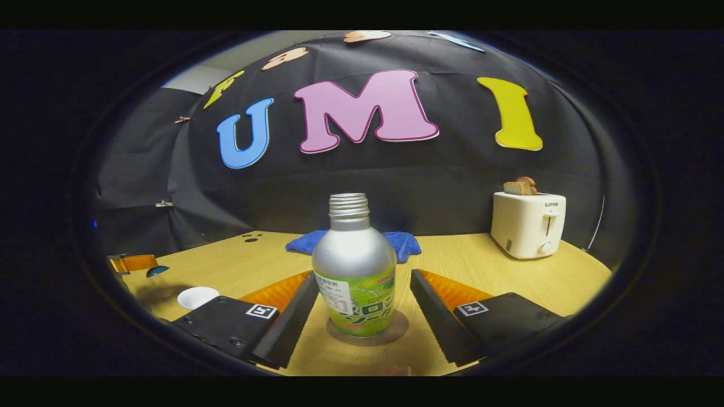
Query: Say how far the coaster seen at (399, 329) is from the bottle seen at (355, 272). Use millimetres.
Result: Approximately 149 millimeters
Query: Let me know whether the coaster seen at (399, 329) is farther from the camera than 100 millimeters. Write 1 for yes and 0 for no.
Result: 1
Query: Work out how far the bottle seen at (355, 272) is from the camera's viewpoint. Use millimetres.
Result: Approximately 122 millimeters
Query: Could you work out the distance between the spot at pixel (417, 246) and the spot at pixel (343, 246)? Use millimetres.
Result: Approximately 360 millimeters
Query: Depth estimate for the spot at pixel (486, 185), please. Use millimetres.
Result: Approximately 423 millimeters
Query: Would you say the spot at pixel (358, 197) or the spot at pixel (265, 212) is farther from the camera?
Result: The spot at pixel (265, 212)
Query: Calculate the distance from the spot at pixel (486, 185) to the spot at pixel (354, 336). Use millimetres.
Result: Approximately 507 millimeters
